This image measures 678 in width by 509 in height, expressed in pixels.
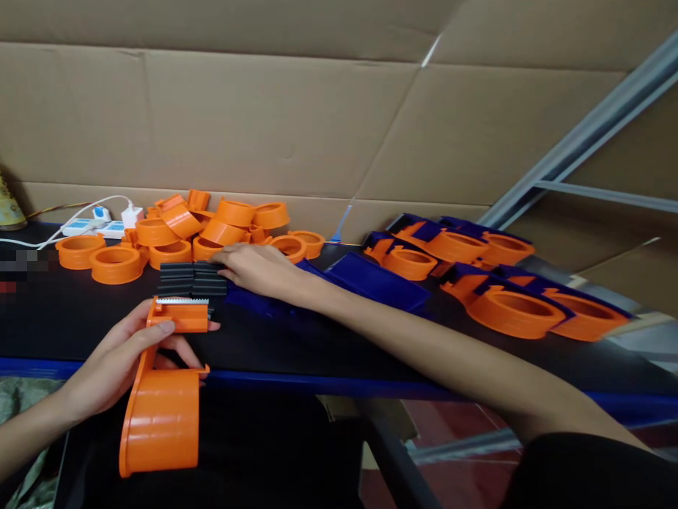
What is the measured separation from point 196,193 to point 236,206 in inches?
3.98

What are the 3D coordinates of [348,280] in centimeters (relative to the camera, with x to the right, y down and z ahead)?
(1.3, 5.1, 40.7)

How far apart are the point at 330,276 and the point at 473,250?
0.941 feet

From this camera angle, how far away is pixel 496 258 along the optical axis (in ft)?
2.089

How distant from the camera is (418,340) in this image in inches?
11.48

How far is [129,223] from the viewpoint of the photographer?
329 mm

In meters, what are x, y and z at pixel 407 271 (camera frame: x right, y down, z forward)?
(0.114, 0.041, 0.560)

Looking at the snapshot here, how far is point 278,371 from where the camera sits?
28.2cm

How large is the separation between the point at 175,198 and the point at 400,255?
47.3 centimetres

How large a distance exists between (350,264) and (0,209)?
65.8 cm

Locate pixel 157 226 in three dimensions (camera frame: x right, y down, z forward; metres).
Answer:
(-0.277, -0.061, 0.309)

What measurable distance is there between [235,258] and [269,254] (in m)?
0.043

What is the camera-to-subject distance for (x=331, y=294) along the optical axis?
290mm

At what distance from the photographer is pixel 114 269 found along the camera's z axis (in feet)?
0.833

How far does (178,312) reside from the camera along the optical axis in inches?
7.97

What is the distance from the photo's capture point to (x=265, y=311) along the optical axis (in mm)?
315

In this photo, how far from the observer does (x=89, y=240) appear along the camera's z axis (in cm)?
25.7
